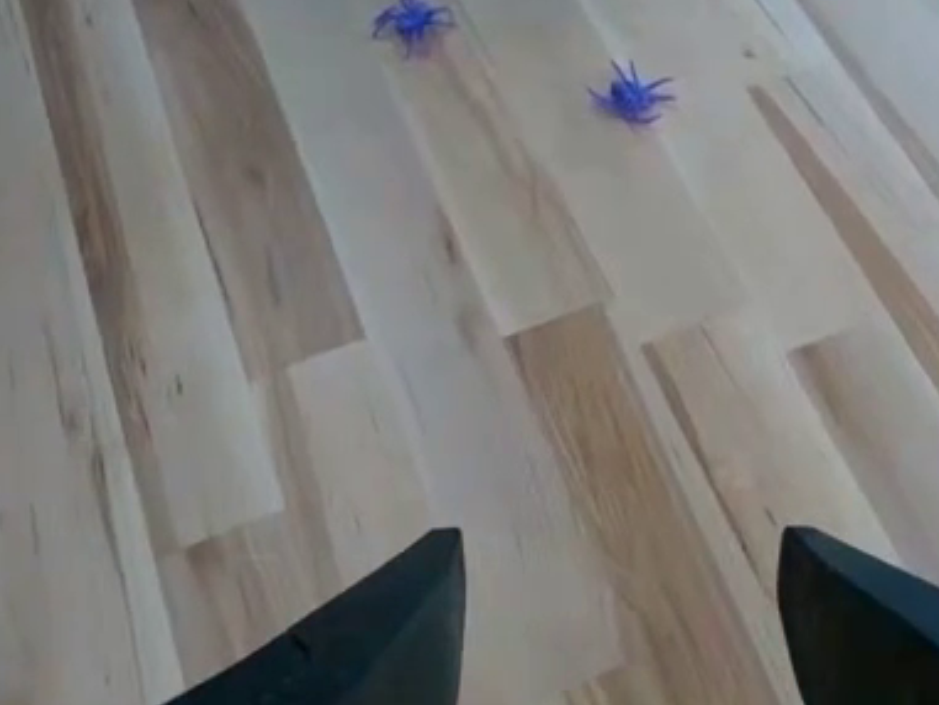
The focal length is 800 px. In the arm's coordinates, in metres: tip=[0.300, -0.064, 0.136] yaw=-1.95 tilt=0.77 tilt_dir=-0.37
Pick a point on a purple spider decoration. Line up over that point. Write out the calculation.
Purple spider decoration: pixel (632, 99)
Going straight down, the gripper lands at: (598, 673)
Error right in the picture: about 0.017 m
Error up in the picture: about 0.222 m
Picture right, in the arm's axes = (cos(yaw), sin(yaw)) = (cos(-1.95), sin(-1.95)) = (-0.370, -0.929)
Picture up, in the arm's axes = (-sin(yaw), cos(yaw)) = (0.929, -0.370)
Move = error right * picture right + error up * picture up = 0.017 * (-0.370, -0.929) + 0.222 * (0.929, -0.370) = (0.200, -0.098) m
New position = tip + move = (0.300, -0.064) + (0.200, -0.098) = (0.500, -0.162) m
Length of the move = sqrt(0.200^2 + (-0.098)^2) = 0.223 m
Lined up before the move (within 0.02 m)? 0.223 >= 0.02, so no
